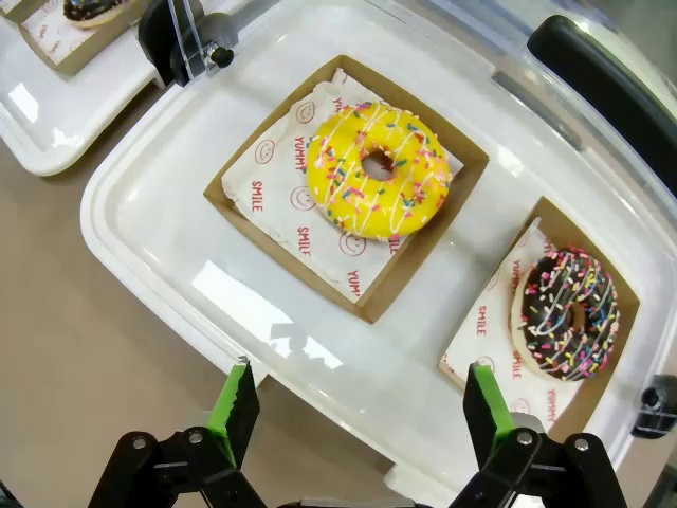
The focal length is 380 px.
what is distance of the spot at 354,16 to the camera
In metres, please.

0.290 m.

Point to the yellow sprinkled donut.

378,183

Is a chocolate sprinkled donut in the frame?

Yep.

